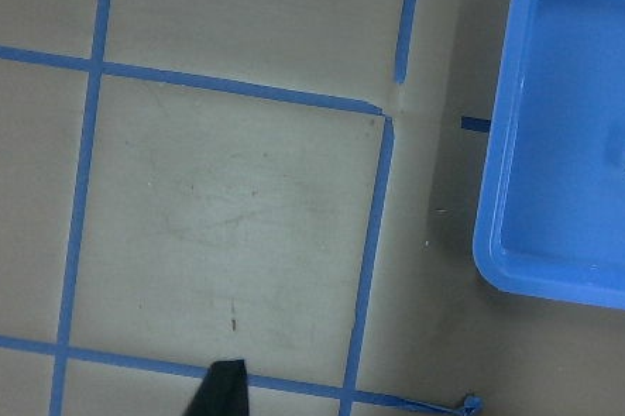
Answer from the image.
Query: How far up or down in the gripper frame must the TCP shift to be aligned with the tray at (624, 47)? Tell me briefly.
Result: Nudge it 3.4 in up.
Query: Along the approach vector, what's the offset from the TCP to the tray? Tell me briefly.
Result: I'd say 14.5 in.
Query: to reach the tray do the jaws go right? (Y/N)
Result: Y.
